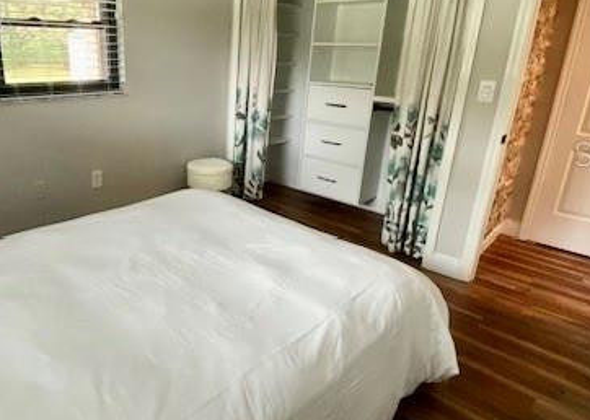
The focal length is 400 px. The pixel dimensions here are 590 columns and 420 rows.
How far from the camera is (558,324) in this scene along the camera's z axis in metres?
2.57

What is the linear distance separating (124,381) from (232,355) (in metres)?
0.27

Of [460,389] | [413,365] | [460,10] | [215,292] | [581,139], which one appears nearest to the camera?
[215,292]

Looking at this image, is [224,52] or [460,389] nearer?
[460,389]

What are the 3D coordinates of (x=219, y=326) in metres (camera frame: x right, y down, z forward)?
(-0.23, 0.32, 1.17)

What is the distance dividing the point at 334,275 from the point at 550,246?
8.54ft

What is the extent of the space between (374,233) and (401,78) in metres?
1.22

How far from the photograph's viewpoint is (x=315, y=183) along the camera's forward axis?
371cm

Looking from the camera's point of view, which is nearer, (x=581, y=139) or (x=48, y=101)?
(x=48, y=101)

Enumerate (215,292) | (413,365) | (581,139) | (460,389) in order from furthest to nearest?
1. (581,139)
2. (460,389)
3. (413,365)
4. (215,292)

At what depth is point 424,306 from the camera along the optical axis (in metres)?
1.64

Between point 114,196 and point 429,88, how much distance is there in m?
2.27

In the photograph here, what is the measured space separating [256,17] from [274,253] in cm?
229

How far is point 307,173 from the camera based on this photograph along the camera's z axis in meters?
3.73

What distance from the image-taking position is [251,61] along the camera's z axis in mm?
3223

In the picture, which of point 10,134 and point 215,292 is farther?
point 10,134

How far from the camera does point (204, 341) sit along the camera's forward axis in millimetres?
1106

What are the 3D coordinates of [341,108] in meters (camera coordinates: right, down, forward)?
(0.35, -0.87, 3.39)

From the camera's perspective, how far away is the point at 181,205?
194 cm

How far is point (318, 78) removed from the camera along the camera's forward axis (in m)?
3.68

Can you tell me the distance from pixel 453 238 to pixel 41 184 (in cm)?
265

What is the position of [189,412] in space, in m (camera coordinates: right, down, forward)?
(-0.24, 0.44, 0.91)

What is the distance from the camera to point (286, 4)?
3.53 m
